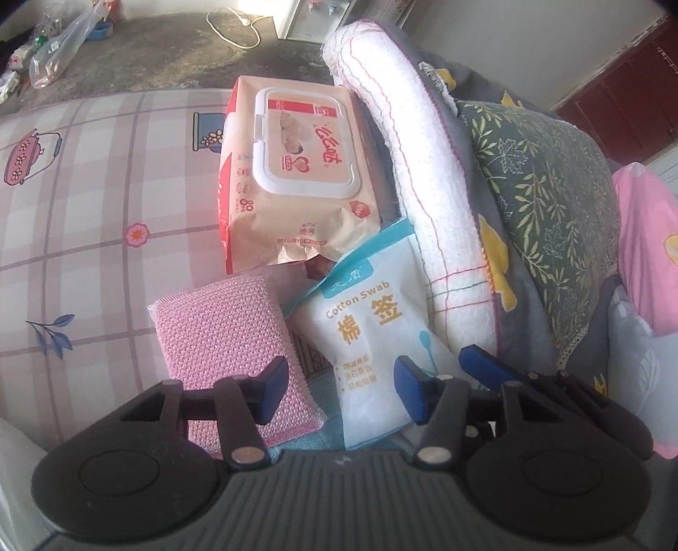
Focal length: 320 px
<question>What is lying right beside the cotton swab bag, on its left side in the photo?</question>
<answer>A pink, textured sponge-like pad is lying to the left of the cotton swab bag.</answer>
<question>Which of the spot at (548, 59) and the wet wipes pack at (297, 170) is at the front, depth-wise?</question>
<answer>The wet wipes pack at (297, 170)</answer>
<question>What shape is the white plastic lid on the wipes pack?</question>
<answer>The lid is a rectangle with rounded corners.</answer>
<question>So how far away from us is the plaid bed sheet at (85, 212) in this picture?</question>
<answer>19 cm</answer>
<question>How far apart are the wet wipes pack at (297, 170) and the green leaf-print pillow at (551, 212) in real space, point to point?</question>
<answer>23 cm</answer>
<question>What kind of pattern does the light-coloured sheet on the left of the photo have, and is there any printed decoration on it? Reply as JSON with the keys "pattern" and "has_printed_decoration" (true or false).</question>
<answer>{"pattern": "plaid", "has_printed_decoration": true}</answer>
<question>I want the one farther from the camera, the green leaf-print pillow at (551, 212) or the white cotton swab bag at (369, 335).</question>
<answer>The green leaf-print pillow</answer>
